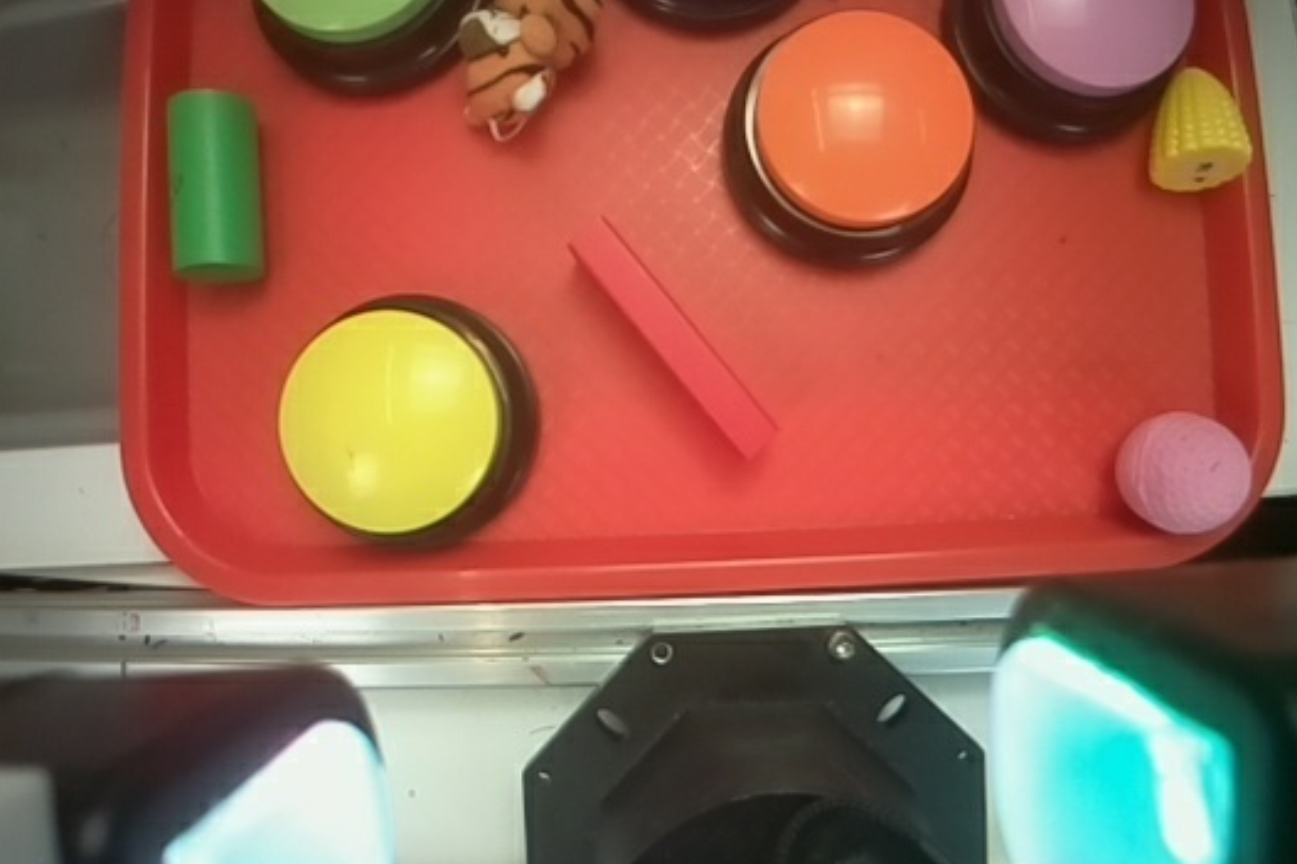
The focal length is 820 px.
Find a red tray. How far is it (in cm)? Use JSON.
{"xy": [953, 395], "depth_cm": 28.9}
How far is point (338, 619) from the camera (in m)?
0.285
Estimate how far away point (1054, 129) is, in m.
0.280
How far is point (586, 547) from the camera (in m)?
0.285
